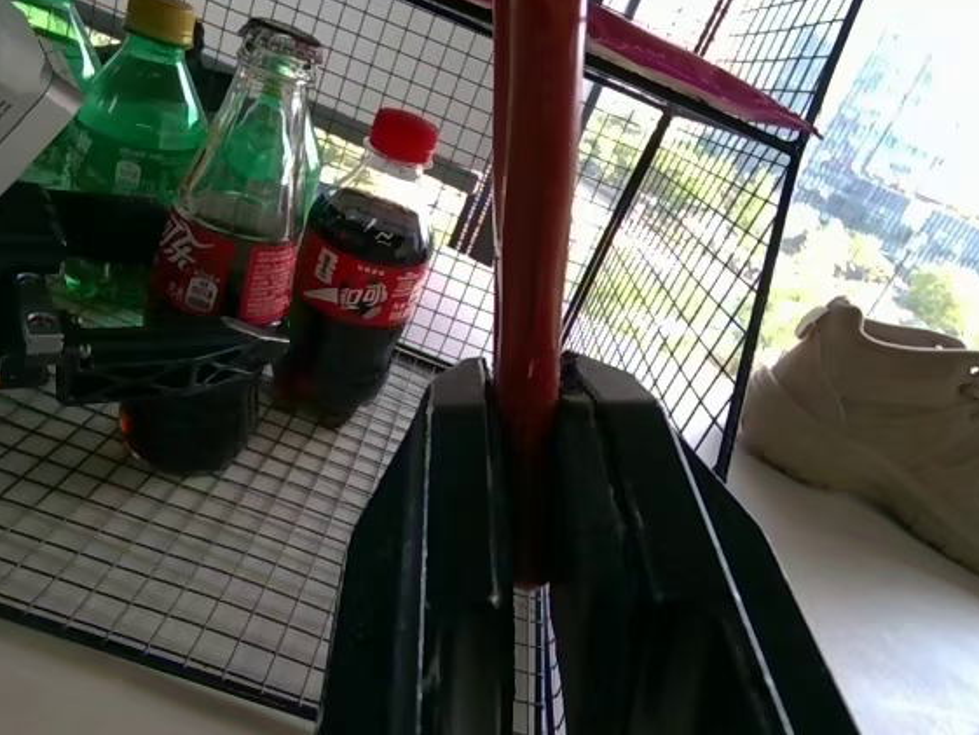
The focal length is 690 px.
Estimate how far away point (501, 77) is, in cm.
6.9
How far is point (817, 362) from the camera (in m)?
0.471
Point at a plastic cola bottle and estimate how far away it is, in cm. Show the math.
Pixel: (356, 273)
Opposite edges: (313, 411), (412, 114)
Size in the image = √((412 − 313)² + (411 − 114)²) = 313 px
Real size ≈ 14.6 cm
Depth = focal length × real size ÷ size in the image = 690 × 14.6 ÷ 313 = 32.2 cm
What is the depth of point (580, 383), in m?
0.080
